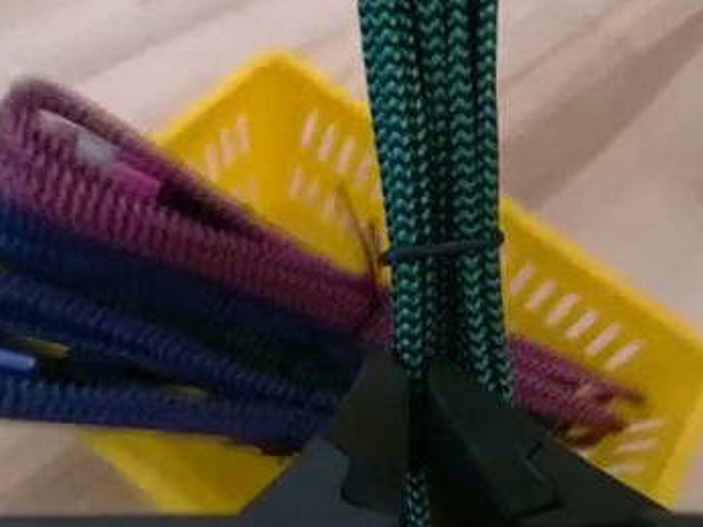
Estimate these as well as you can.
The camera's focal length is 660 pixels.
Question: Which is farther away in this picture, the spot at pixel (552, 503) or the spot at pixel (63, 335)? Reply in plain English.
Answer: The spot at pixel (63, 335), I'd say.

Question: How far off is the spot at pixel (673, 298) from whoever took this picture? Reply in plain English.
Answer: Looks like 9.9 in.

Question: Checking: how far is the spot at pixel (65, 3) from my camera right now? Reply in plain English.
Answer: That's 10.4 in.

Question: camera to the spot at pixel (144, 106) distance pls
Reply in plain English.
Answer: It's 9.7 in away.

